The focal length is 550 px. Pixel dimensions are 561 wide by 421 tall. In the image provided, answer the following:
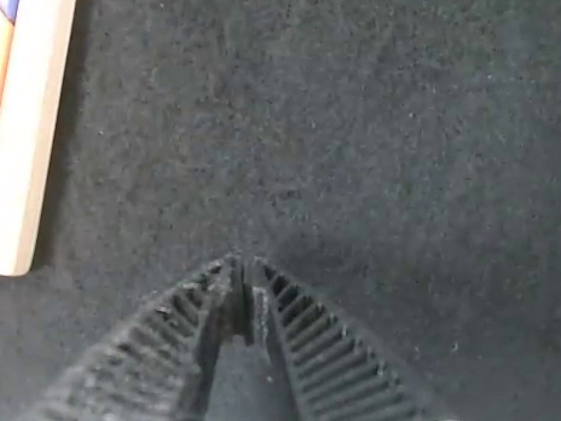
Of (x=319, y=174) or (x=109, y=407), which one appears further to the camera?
(x=319, y=174)

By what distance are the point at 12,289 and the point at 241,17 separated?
97 mm

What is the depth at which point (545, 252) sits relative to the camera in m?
0.145

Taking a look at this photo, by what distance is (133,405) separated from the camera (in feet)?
0.269

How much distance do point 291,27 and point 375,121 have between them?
0.035 m

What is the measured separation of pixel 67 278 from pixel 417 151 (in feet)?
0.330

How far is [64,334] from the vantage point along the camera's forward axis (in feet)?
0.491

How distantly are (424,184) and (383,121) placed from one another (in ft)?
0.066

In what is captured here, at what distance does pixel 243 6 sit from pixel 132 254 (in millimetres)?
74

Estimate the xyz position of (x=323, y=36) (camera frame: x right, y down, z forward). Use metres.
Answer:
(0.012, -0.047, 0.149)

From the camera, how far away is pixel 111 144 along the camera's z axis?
0.493 ft

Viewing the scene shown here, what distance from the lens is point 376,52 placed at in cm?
14.8

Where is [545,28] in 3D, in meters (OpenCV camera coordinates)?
(0.071, -0.049, 0.146)

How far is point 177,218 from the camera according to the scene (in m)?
0.149

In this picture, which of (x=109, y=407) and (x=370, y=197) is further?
(x=370, y=197)

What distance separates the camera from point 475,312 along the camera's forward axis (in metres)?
0.145

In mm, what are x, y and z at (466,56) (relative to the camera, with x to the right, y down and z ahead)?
(50, -41, 147)

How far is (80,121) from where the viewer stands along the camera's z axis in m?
0.151

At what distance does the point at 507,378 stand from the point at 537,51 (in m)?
0.086

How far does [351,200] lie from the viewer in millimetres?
147

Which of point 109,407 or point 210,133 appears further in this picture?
point 210,133
